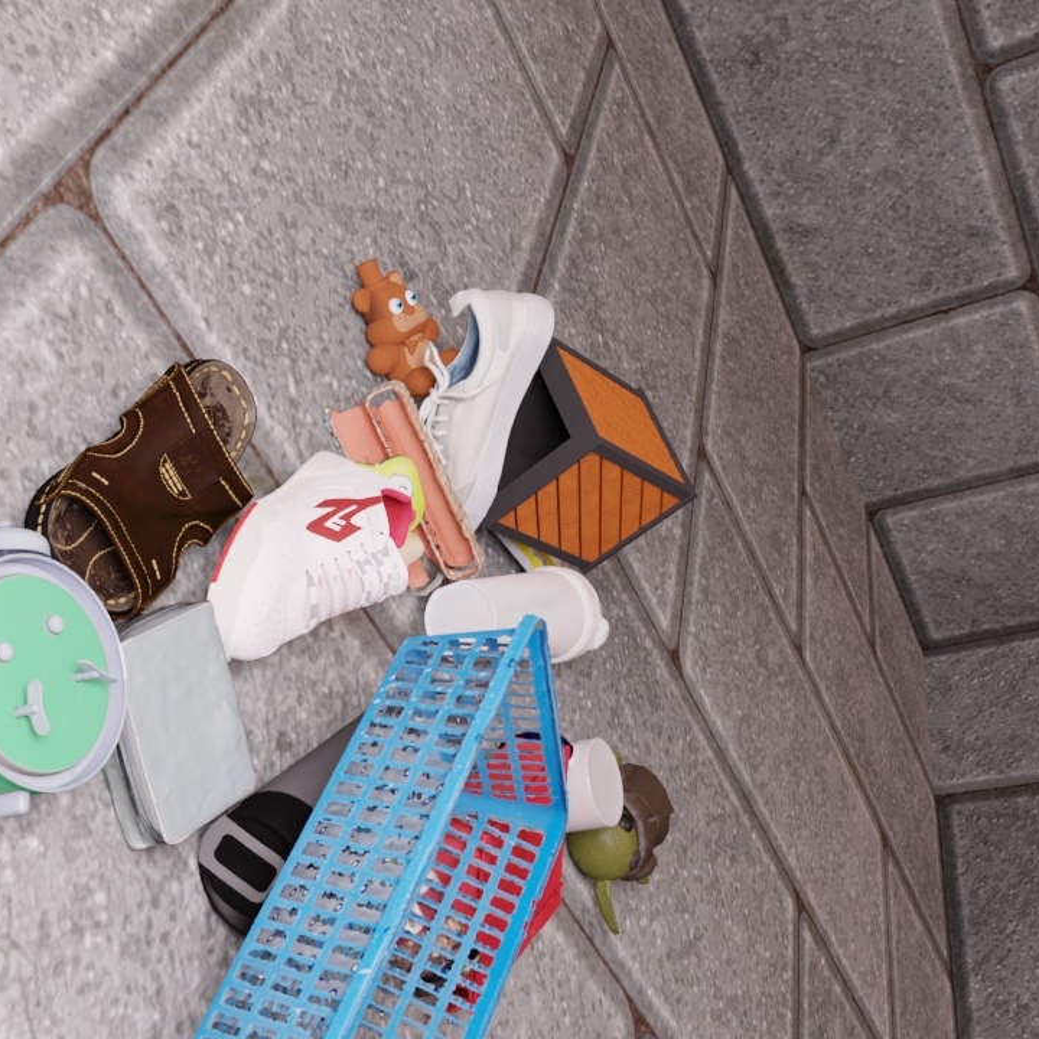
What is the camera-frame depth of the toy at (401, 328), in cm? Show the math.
Edges: (388, 270), (418, 399)
Actual size across the view ≈ 11.9 cm
Apparent size = √((418 - 388)² + (399 - 270)²) = 132 px
Focal length ≈ 1320 px
Distance from the camera = focal length × actual size / apparent size = 1320 × 11.9 / 132 = 119.0 cm
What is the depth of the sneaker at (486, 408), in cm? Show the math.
Edges: (549, 300), (469, 522)
Actual size across the view ≈ 20.5 cm
Apparent size = √((549 - 469)² + (522 - 300)²) = 236 px
Distance from the camera = focal length × actual size / apparent size = 1320 × 20.5 / 236 = 114.7 cm
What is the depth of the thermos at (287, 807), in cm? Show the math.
Edges: (368, 710), (240, 935)
Actual size across the view ≈ 17.7 cm
Apparent size = √((368 - 240)² + (935 - 710)²) = 259 px
Distance from the camera = focal length × actual size / apparent size = 1320 × 17.7 / 259 = 90.2 cm
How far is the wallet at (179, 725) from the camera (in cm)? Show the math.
Edges: (140, 615), (193, 834)
Actual size across the view ≈ 13.5 cm
Apparent size = √((193 - 140)² + (834 - 615)²) = 225 px
Distance from the camera = focal length × actual size / apparent size = 1320 × 13.5 / 225 = 79.2 cm
